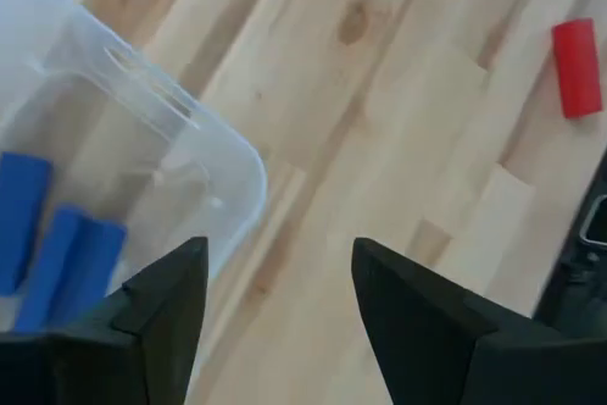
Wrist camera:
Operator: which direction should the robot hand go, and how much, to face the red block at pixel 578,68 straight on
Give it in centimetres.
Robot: 26 to the right, 4 up
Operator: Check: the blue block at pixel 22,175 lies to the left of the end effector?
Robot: yep
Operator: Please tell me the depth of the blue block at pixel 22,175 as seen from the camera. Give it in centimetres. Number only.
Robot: 21
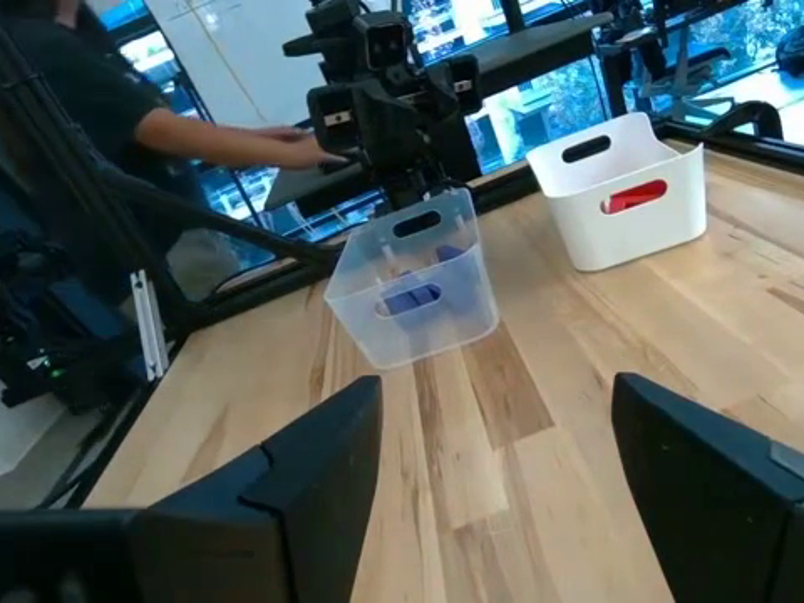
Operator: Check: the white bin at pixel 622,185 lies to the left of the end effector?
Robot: nope
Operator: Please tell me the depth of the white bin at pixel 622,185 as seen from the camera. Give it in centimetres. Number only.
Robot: 46
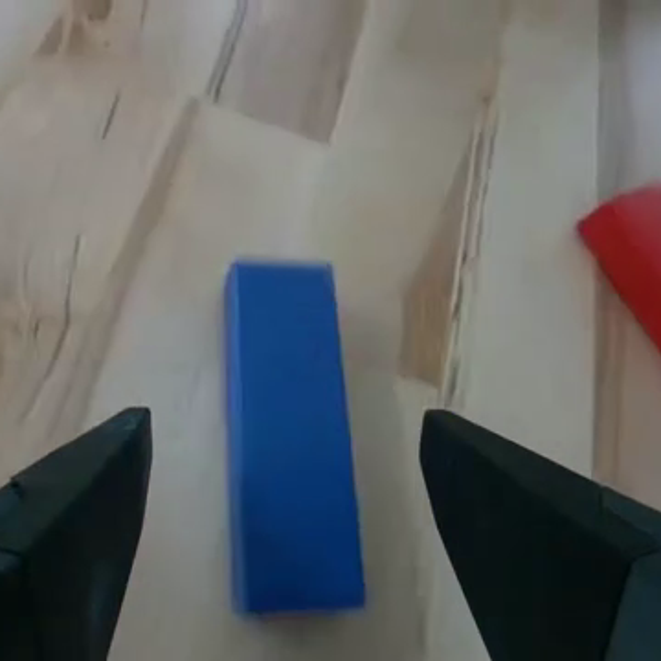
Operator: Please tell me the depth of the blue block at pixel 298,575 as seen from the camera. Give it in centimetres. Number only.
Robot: 12
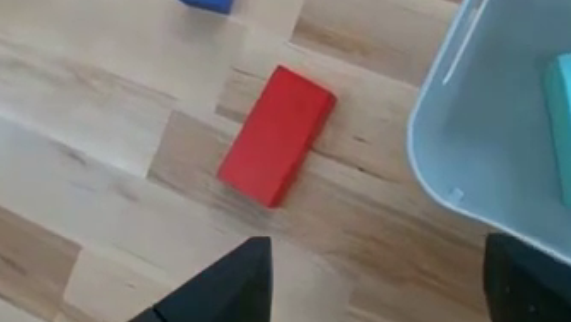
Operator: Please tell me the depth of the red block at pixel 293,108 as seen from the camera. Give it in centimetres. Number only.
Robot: 26
